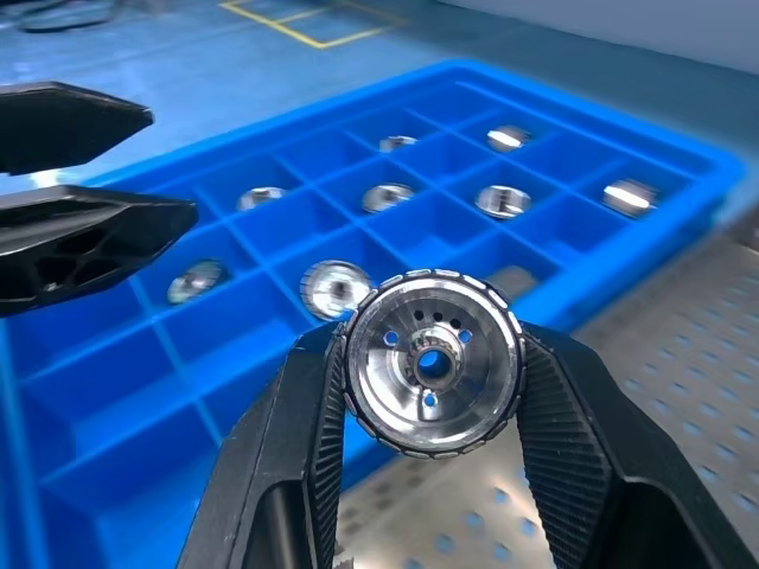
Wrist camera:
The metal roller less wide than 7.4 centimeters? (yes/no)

Yes.

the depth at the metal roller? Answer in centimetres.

9.1 centimeters or so.

